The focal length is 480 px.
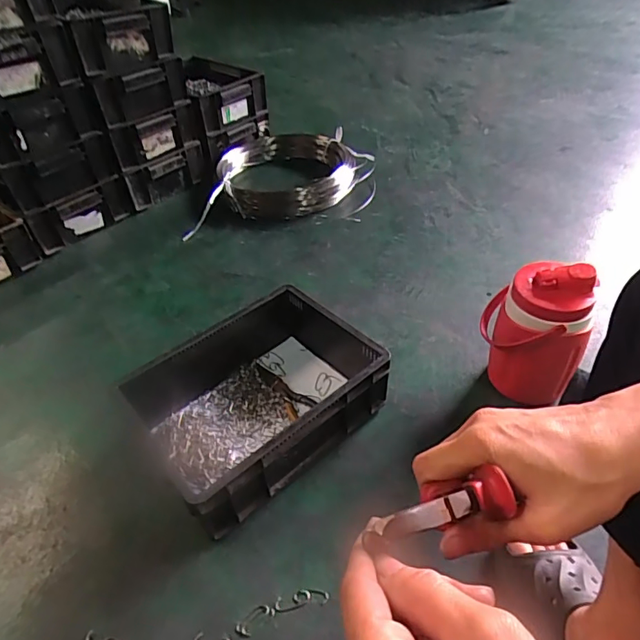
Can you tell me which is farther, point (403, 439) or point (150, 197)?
point (150, 197)

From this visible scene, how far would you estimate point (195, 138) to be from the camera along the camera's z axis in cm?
132.2

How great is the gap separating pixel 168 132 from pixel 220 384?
2.539ft

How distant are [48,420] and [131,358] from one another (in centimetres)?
16.8

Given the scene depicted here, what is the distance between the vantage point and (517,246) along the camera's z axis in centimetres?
106.7

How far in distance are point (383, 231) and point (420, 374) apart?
45.8 cm

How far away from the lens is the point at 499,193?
1217 mm

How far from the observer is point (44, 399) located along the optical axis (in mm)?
823

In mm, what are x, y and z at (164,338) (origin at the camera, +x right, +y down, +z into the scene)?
(-293, 35, 903)

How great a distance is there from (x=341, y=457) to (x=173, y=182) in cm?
94.8

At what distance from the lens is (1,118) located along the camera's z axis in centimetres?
95.2

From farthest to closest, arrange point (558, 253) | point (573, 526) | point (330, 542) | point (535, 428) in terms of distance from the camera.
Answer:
point (558, 253), point (330, 542), point (535, 428), point (573, 526)

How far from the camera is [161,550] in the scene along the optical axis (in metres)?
0.615

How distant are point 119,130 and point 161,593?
1016 mm

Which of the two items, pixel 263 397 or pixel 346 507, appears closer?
pixel 346 507

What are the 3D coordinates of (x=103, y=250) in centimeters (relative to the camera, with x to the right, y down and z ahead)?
(-52.0, -16.8, 114.8)

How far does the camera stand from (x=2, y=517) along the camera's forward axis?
0.666 metres

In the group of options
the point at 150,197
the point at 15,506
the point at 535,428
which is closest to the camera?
the point at 535,428

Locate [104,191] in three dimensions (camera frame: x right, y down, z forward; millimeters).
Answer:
(-530, -317, 1177)

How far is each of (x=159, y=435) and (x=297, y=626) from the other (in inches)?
13.03

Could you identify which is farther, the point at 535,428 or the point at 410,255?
the point at 410,255

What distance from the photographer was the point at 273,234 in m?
1.154

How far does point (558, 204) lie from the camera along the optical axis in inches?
46.28
